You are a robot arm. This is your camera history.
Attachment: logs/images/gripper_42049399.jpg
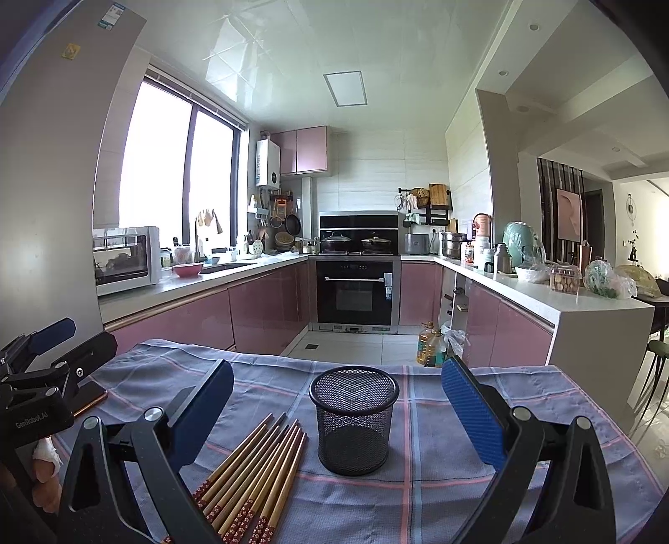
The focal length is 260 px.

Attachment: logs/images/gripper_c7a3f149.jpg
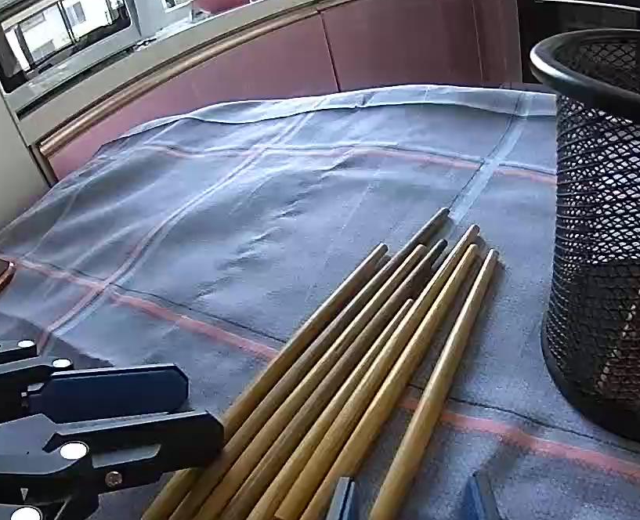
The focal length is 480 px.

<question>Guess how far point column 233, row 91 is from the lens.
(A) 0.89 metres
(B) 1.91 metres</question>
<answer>A</answer>
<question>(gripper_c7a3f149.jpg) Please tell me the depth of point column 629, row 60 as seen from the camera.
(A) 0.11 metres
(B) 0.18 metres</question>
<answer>A</answer>
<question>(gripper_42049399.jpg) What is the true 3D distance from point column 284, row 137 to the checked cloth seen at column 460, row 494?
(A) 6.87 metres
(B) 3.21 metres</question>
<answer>B</answer>
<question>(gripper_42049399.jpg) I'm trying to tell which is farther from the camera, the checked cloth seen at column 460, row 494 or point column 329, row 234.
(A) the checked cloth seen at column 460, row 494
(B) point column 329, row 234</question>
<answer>B</answer>
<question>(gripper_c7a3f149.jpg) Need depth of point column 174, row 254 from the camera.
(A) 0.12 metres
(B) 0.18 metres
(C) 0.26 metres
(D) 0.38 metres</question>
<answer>C</answer>
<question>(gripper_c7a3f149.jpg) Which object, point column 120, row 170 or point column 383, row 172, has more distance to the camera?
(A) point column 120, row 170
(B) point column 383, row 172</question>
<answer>A</answer>
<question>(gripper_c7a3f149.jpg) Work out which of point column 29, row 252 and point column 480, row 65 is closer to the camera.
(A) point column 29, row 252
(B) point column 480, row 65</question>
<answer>A</answer>
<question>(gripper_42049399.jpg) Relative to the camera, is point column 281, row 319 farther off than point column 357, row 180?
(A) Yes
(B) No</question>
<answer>B</answer>
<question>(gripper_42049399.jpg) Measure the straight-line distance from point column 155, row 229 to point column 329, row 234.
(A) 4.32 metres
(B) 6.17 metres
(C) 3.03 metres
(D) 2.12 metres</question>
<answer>D</answer>
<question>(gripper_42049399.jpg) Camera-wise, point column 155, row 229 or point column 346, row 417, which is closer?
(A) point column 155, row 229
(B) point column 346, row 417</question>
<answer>B</answer>
